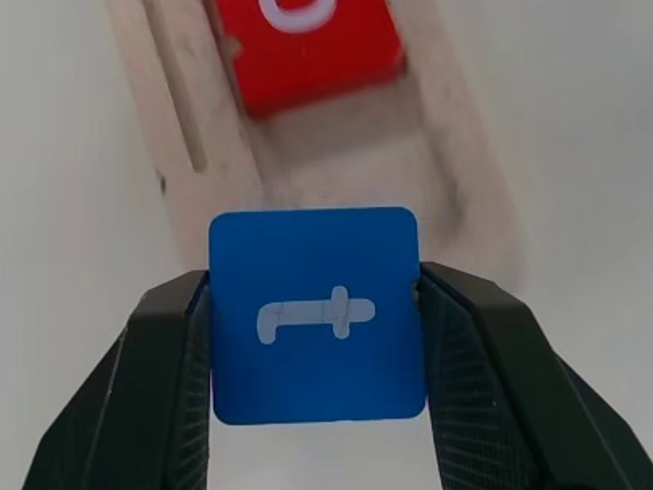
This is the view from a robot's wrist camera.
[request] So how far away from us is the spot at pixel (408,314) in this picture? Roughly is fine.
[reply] 0.09 metres
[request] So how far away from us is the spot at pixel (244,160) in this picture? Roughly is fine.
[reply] 0.12 metres
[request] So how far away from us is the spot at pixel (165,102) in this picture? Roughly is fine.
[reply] 0.12 metres
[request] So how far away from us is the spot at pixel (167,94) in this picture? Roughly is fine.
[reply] 0.12 metres
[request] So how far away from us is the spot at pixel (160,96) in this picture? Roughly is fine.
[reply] 0.12 metres
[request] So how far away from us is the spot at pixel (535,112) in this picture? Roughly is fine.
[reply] 0.14 metres
